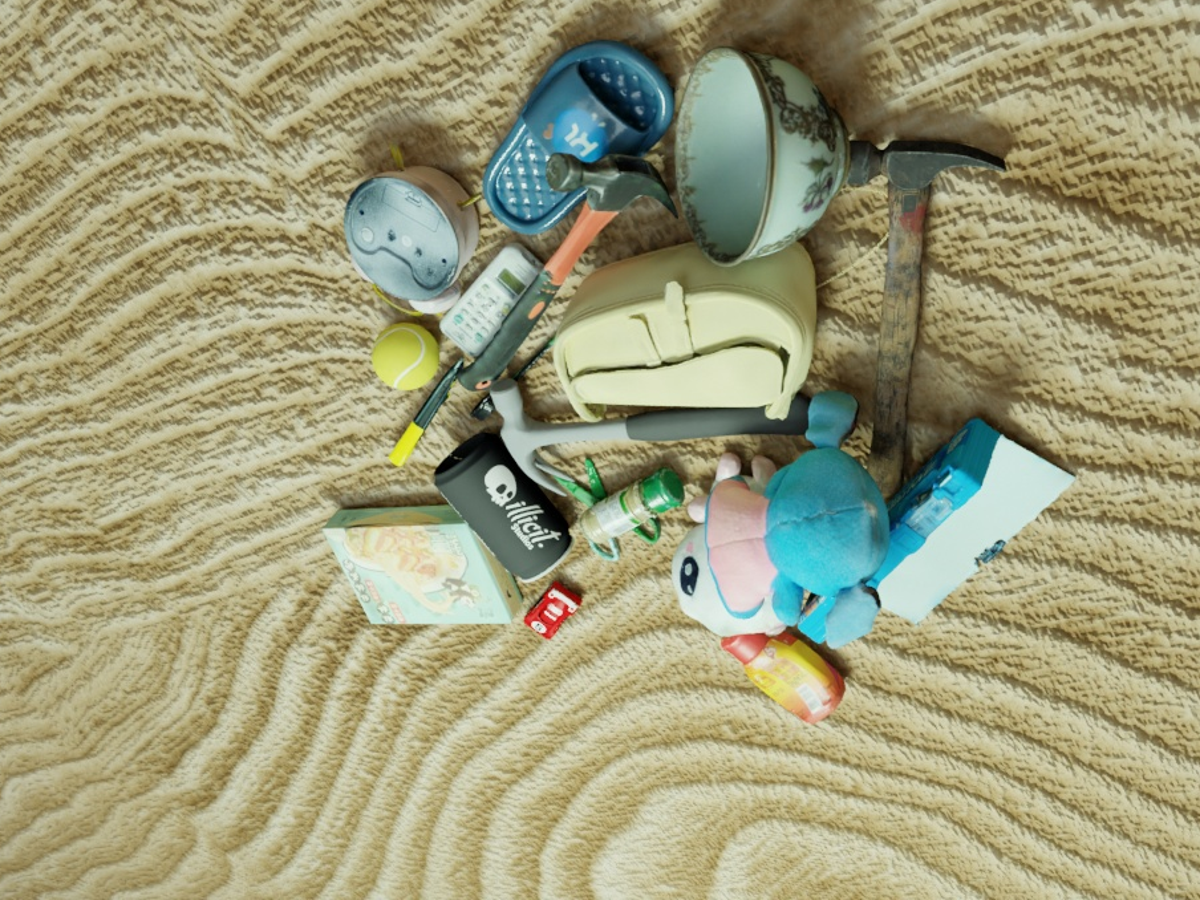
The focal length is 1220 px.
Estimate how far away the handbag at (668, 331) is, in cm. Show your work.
Opposite edges: (556, 333), (816, 331)
True size ≈ 21.9 cm
Apparent size = √((816 − 556)² + (333 − 331)²) = 260 px
Depth = focal length × true size ÷ apparent size = 1220 × 21.9 ÷ 260 = 102.8 cm
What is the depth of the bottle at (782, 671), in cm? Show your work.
Opposite edges: (734, 635), (826, 717)
True size ≈ 12.7 cm
Apparent size = √((826 − 734)² + (717 − 635)²) = 123 px
Depth = focal length × true size ÷ apparent size = 1220 × 12.7 ÷ 123 = 126.0 cm
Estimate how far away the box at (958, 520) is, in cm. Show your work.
Opposite edges: (880, 605), (1035, 452)
True size ≈ 19.4 cm
Apparent size = √((1035 − 880)² + (605 − 452)²) = 218 px
Depth = focal length × true size ÷ apparent size = 1220 × 19.4 ÷ 218 = 108.6 cm
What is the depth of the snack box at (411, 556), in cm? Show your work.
Opposite edges: (324, 528), (523, 610)
True size ≈ 24.0 cm
Apparent size = √((523 − 324)² + (610 − 528)²) = 215 px
Depth = focal length × true size ÷ apparent size = 1220 × 24.0 ÷ 215 = 136.2 cm
